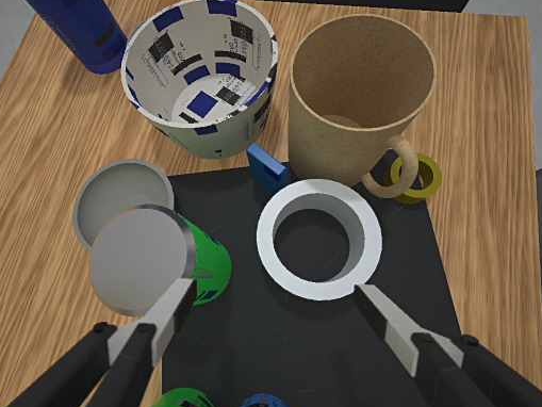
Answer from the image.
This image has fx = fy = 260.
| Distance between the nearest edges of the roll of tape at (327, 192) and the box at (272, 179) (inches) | 0.2 |
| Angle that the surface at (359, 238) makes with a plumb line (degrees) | 0 |
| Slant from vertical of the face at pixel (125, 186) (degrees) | 61 |
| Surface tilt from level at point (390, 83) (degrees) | 89 |
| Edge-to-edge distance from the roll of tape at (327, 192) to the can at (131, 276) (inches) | 1.2 |
